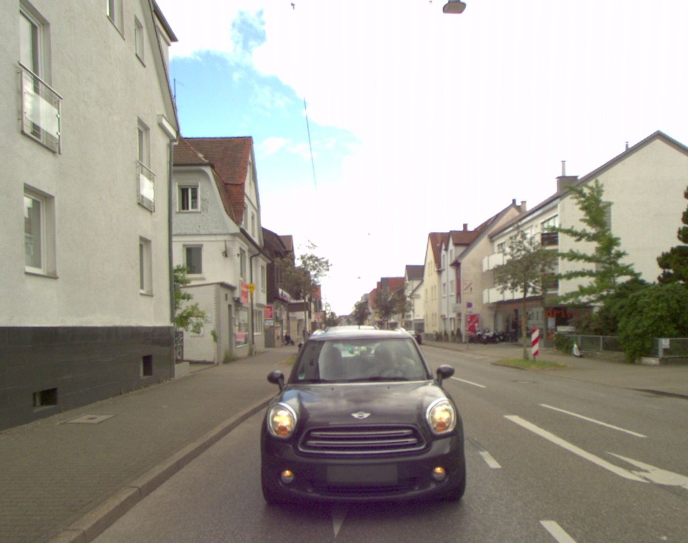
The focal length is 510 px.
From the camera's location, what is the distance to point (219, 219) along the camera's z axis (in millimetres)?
24447

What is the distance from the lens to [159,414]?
30.9ft

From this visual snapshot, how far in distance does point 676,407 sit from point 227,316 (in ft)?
56.2

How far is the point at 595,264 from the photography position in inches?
1210

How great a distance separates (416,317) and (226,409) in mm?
65278

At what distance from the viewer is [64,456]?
20.5 ft

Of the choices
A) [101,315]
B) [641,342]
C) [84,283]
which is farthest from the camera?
[641,342]

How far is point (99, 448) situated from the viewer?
6.64m

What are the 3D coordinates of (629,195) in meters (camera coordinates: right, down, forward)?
(17.09, -4.41, 31.16)

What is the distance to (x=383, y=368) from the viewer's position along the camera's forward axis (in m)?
5.87

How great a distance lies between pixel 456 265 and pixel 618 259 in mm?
22562

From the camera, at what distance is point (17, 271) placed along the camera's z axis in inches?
309

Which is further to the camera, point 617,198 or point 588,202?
point 617,198

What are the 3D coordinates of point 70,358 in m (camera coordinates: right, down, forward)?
(-4.88, 1.59, 9.08)

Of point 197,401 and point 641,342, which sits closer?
point 197,401

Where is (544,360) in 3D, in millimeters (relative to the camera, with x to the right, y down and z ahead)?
(8933, 3982, 22266)

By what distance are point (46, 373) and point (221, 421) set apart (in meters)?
2.92

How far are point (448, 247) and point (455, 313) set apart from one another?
672 centimetres

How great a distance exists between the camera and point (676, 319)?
17597 millimetres

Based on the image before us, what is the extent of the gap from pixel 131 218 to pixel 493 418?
30.2ft

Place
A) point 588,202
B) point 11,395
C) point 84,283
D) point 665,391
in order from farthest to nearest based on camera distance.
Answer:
point 588,202, point 665,391, point 84,283, point 11,395

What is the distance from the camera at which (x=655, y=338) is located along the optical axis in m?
17.7

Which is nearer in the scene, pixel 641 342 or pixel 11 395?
pixel 11 395
